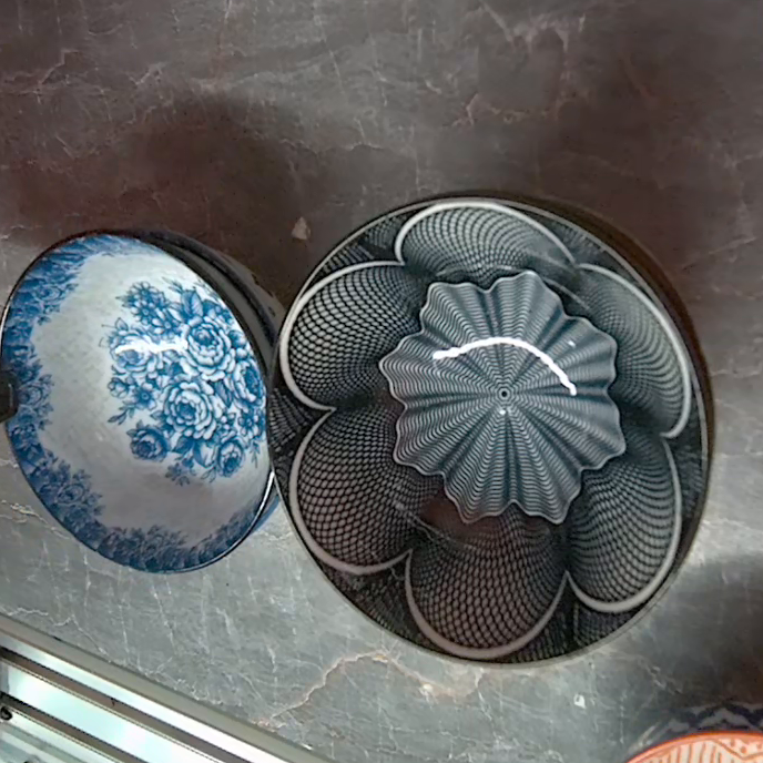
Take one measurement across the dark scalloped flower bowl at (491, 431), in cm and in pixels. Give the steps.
Real size ≈ 11.3 cm
Opposite edges: (270, 428), (708, 428)
Apparent size = 708 − 270 = 438 px
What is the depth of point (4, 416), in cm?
28.3
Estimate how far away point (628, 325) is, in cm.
18.5
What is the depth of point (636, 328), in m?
0.180
